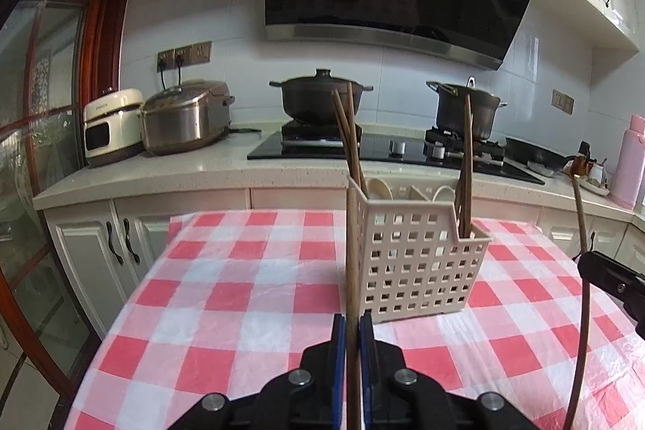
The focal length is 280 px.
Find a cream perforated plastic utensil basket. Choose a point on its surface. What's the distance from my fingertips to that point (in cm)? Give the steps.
Where the fingertips would meet: pixel (352, 327), depth ≈ 13.1 cm
Cream perforated plastic utensil basket: pixel (416, 264), depth ≈ 27.3 cm
Ahead = object depth − fingertip depth = 27.3 − 13.1 = 14.2 cm
Right of the fingertips ≈ 6.3 cm
Down from the fingertips ≈ -2.5 cm
Total distance = √(ahead² + right² + down²) = √(14.2² + 6.3² + (-2.5)²) = 15.7 cm
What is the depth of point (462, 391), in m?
0.235
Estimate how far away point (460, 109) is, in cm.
70.9
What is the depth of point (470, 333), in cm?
30.3
